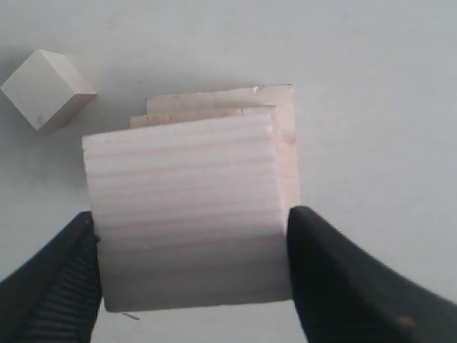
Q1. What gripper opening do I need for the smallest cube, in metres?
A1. 0.050

